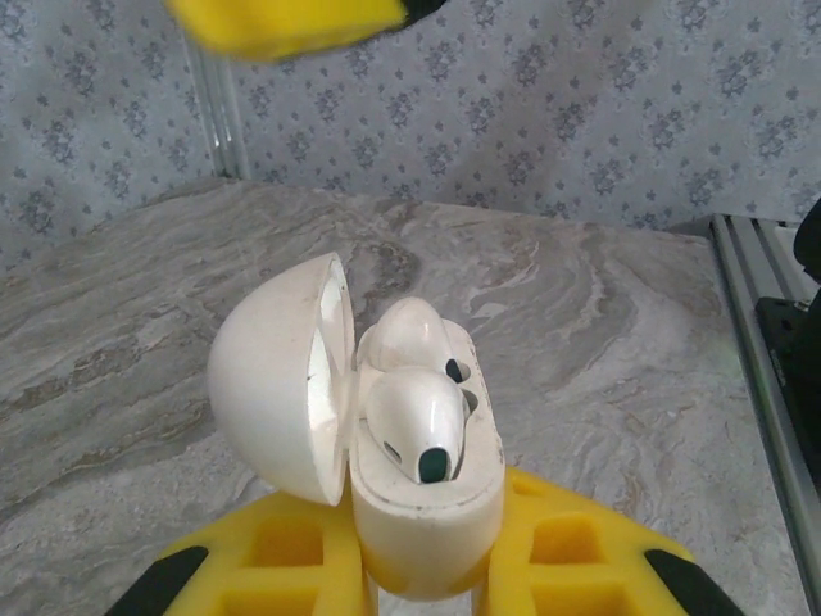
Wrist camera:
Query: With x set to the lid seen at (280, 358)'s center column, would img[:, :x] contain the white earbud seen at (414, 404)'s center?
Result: no
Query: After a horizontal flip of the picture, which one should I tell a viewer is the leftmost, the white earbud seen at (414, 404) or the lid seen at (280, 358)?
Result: the white earbud
